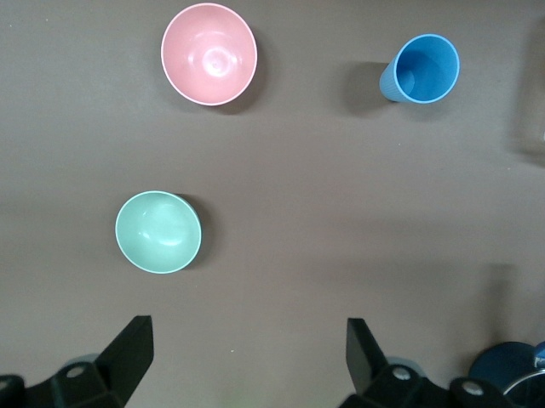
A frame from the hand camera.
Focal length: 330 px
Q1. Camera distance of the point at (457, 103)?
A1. It's roughly 52.2 centimeters from the lens.

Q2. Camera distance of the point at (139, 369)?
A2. It's roughly 13.5 centimeters from the lens.

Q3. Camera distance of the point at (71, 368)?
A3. It's roughly 10.6 centimeters from the lens.

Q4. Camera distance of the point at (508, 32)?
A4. It's roughly 50.1 centimeters from the lens.

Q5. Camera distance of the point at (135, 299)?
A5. It's roughly 59.7 centimeters from the lens.

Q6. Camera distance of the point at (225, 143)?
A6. It's roughly 54.0 centimeters from the lens.

